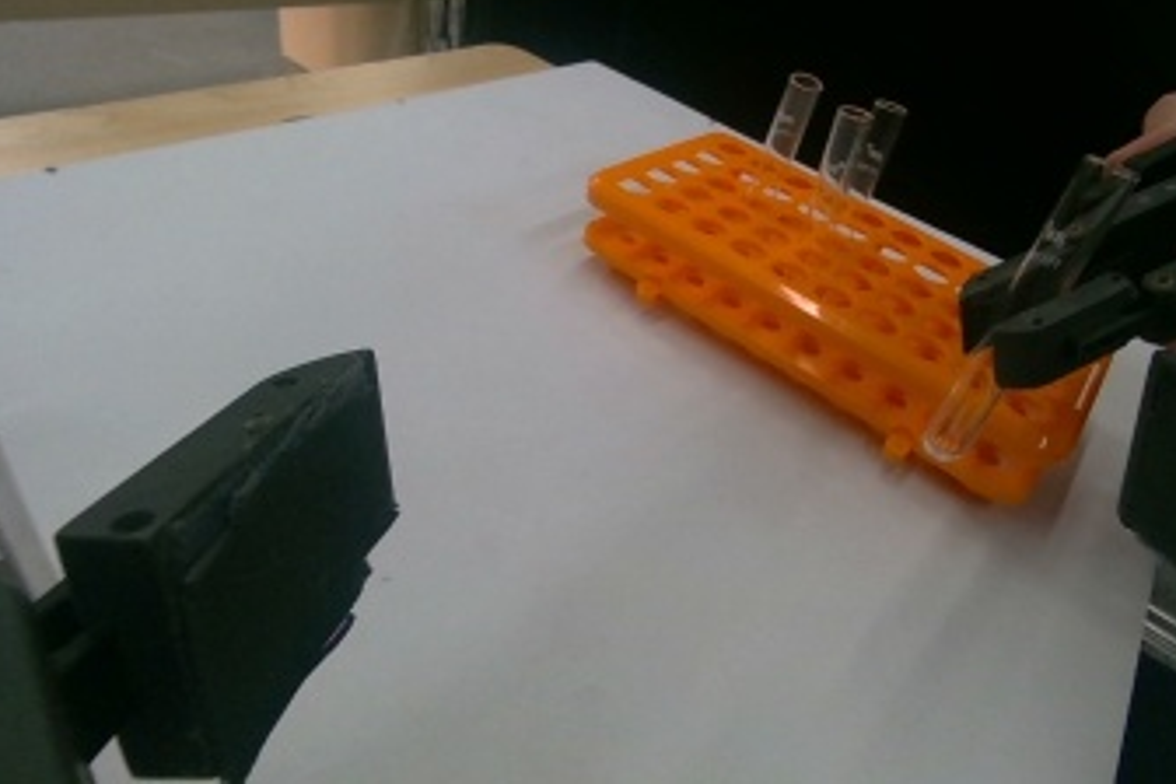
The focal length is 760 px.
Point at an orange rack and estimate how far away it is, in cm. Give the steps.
Position in the image: (803, 271)
Edge pixels: (627, 162), (1072, 446)
Size in the image = sqrt((1072 - 627)^2 + (446 - 162)^2) = 528 px
Real size: about 24.3 cm
Depth = focal length * real size / size in the image = 760 * 24.3 / 528 = 35.0 cm
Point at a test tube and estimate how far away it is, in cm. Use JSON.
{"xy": [1100, 183], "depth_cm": 21.1}
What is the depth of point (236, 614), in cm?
6.5
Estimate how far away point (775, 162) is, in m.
0.432
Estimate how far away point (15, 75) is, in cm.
174.9
